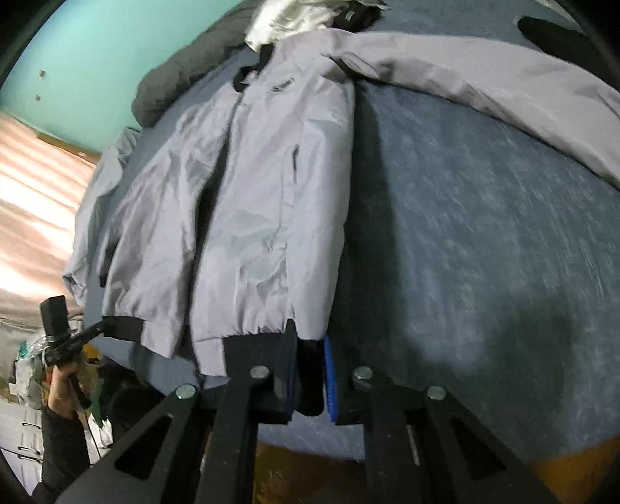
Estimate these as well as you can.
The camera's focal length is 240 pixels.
**Question:** the point at (434, 336) vs the point at (165, 362), which is further away
**Answer:** the point at (165, 362)

**Question:** Estimate the camera's range to the point at (475, 161).
**Answer:** 14.7 cm

**Question:** Depth ordering question: the point at (364, 393) in front of the point at (452, 384) relative to the camera?
**Answer:** yes

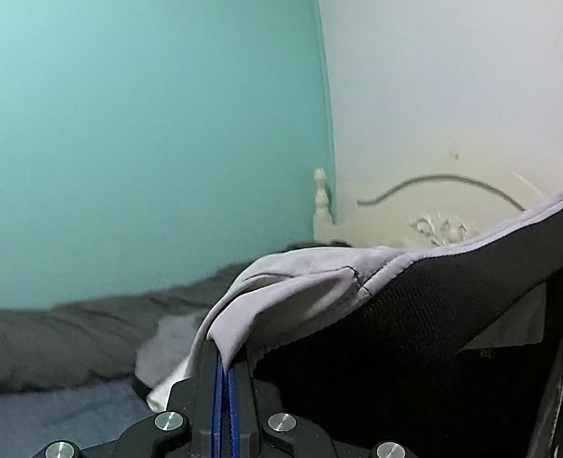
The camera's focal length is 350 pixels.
**Question:** the point at (210, 192) vs the point at (67, 194), which is further away
**Answer:** the point at (210, 192)

**Question:** Estimate the camera's range to the point at (149, 153).
**Answer:** 123.3 cm

**Question:** Depth ordering question: the point at (209, 101) in front of the point at (56, 314) relative to the camera?
**Answer:** no

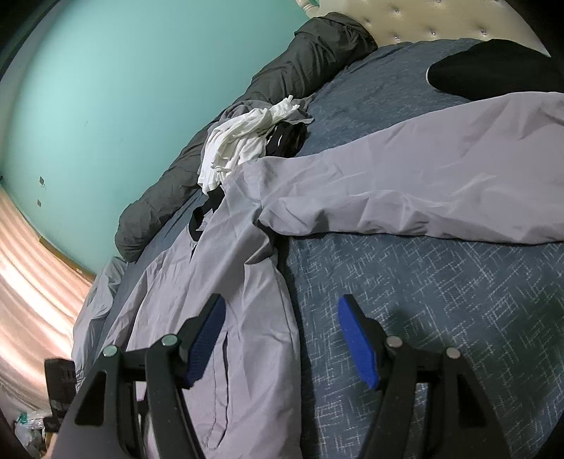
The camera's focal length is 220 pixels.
**Question:** the point at (104, 175) vs the point at (289, 209), which is further away
**Answer:** the point at (104, 175)

**Question:** Estimate the camera's range to the point at (299, 277).
**Answer:** 23.4 cm

**Question:** Depth ordering question: the point at (392, 120) in front of the point at (327, 270) relative to the camera?
**Answer:** no

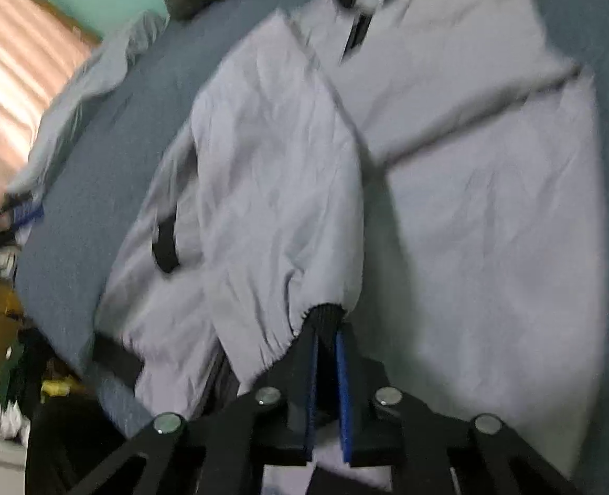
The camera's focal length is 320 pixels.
**Question:** the point at (434, 313) vs the point at (278, 20), which is further away
**Answer:** the point at (278, 20)

**Question:** Estimate the camera's range to the point at (66, 195).
**Answer:** 69.3 cm

**Question:** Depth ordering question: the point at (410, 303) in front of the point at (473, 65) relative to the camera?
**Answer:** yes

